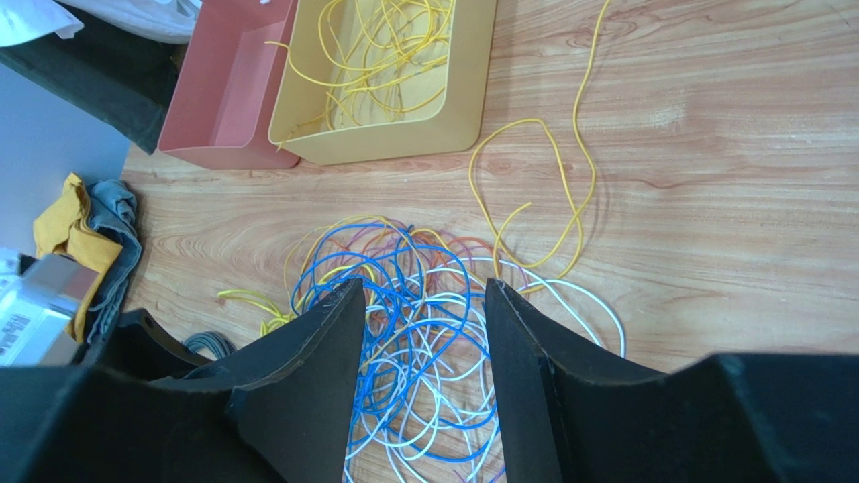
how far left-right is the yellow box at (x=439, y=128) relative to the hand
right: 1.1 cm
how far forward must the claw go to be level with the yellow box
17.1 cm
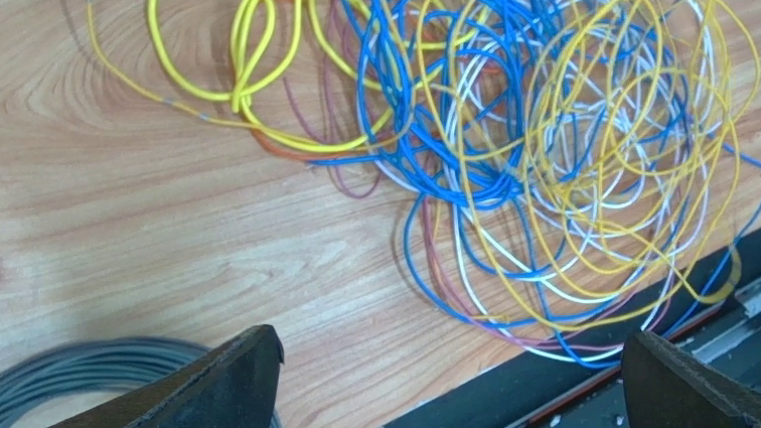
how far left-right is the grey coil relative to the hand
left: 12.0 cm
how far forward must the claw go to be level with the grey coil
3.8 cm
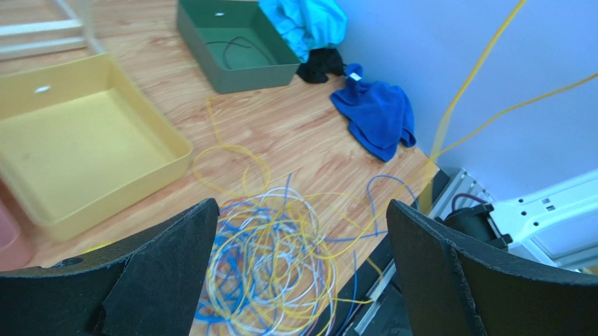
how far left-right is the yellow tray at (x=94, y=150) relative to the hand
left: 28.7 cm
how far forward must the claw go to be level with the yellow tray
20.2 cm
